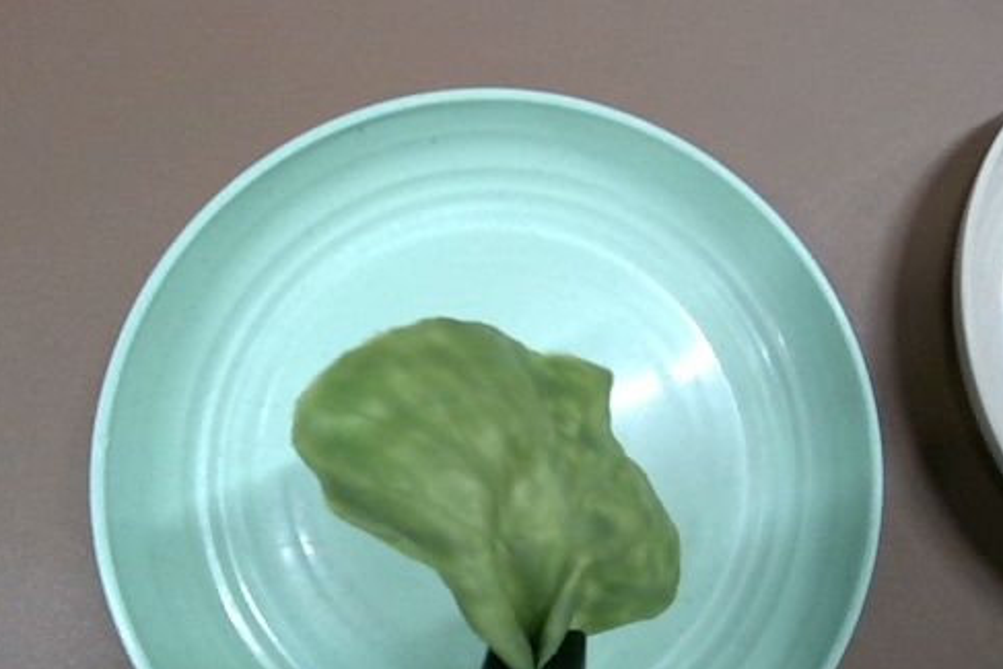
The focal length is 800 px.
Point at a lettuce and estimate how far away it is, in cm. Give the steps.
Location: (489, 495)
Edges: (402, 326), (583, 632)
Apparent size = sqrt((583 - 402)^2 + (632 - 326)^2) = 356 px
Actual size: about 6.4 cm
Depth = focal length * actual size / apparent size = 800 * 6.4 / 356 = 14.4 cm
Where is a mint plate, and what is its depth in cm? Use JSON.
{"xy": [746, 309], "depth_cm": 23.4}
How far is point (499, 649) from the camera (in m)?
0.134
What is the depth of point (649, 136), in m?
0.228
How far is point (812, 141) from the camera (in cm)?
25.8
